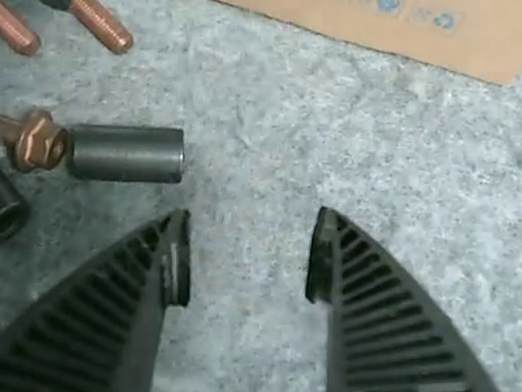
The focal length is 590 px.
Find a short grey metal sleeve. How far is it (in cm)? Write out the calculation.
Position in the image: (107, 153)
Opposite edges: (71, 152), (183, 156)
Span in the image = √((183 - 71)² + (156 - 152)²) = 112 px
Physical span ≈ 3.4 cm
Depth = focal length × physical span / span in the image = 590 × 3.4 / 112 = 17.9 cm
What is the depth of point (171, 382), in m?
0.162
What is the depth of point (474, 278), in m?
0.194
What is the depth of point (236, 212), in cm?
19.3
